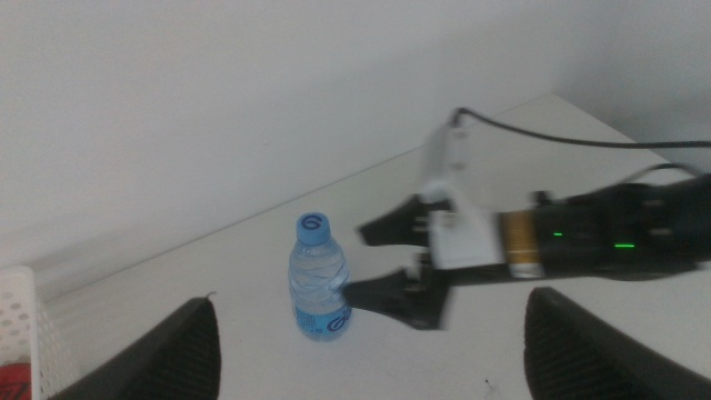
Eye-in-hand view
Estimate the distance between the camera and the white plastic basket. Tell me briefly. Depth: 518 mm.
